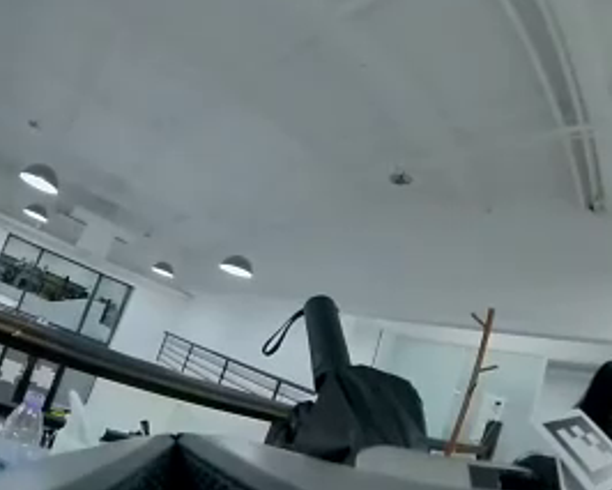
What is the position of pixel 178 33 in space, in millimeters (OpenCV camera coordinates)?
(-994, -1905, 2692)

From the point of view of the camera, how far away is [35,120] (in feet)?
11.973

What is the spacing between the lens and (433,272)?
14.215 feet

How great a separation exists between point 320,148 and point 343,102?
0.729m

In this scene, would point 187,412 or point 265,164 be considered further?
point 187,412

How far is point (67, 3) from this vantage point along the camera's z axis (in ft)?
7.380

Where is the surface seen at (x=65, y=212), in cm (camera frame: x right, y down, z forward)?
(-406.4, -62.7, 500.9)

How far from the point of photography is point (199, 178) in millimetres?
4706

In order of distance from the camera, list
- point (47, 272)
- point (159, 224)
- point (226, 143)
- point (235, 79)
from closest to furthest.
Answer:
point (235, 79), point (226, 143), point (47, 272), point (159, 224)

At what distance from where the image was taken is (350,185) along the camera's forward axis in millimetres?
4446

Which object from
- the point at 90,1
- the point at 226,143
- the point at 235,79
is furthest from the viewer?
the point at 226,143

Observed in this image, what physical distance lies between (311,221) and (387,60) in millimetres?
2888

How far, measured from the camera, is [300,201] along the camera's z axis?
16.155ft

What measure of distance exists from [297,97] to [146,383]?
3095 millimetres

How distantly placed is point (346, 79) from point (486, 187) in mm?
2026

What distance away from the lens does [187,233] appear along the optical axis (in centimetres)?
609.0

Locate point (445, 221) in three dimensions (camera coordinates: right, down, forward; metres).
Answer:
(1.703, -0.281, 4.443)

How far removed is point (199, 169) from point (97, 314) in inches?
129.19

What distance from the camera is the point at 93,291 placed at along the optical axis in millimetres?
5372

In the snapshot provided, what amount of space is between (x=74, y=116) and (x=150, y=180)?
1538 mm

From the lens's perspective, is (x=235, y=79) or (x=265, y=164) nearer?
(x=235, y=79)

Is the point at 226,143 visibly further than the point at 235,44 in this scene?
Yes

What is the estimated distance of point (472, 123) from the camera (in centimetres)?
320.3
